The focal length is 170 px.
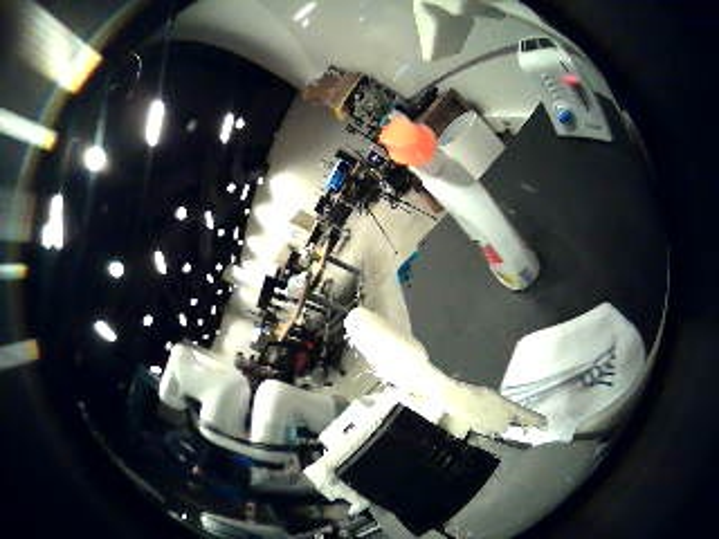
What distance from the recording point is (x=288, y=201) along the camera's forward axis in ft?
18.73

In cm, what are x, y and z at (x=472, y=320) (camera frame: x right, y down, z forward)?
(19.4, 9.0, 24.4)

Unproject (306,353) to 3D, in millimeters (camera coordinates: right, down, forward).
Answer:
(-645, 1116, 1983)

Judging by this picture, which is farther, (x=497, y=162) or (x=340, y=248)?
(x=340, y=248)

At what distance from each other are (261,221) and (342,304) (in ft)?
17.54

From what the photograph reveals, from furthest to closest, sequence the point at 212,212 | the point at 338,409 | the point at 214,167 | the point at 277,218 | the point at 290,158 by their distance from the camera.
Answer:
the point at 277,218 > the point at 290,158 > the point at 212,212 > the point at 214,167 > the point at 338,409

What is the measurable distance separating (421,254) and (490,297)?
0.767ft

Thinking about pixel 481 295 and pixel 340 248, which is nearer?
pixel 481 295

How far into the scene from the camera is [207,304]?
527.5 cm

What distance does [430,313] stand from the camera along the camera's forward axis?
0.34 metres

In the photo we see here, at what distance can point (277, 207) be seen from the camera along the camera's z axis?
582.3 cm

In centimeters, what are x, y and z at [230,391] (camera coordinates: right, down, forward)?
(-24.7, 24.4, 22.9)

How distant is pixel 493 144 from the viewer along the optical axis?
0.55 metres

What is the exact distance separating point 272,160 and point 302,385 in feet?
21.45

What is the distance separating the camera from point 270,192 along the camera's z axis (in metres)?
5.54

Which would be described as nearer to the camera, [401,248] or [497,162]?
[497,162]

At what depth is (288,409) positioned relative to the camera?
0.788 ft

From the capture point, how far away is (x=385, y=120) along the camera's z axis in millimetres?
1027

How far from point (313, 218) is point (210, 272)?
426.2cm

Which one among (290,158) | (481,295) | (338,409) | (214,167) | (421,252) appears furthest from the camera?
(290,158)

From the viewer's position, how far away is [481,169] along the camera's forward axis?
63.8cm

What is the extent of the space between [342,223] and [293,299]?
432.3cm

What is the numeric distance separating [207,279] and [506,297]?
284.48 inches
